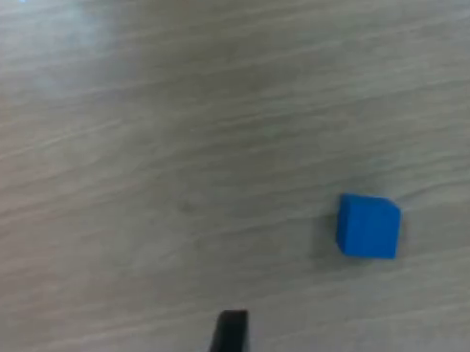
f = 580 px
Verify: width of the blue cube near (368, 220) > 5 cm?
Answer: No
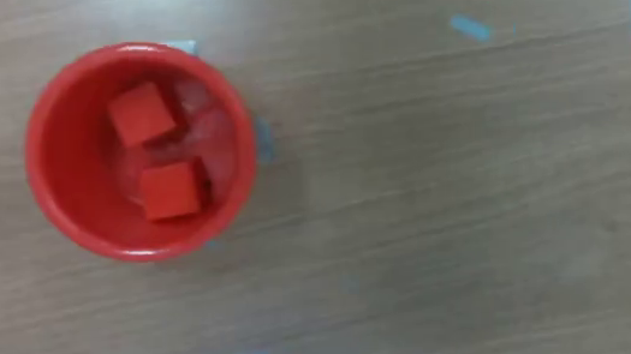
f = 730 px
Verify: width of the red cup near (83, 173) > 5 cm?
Answer: Yes
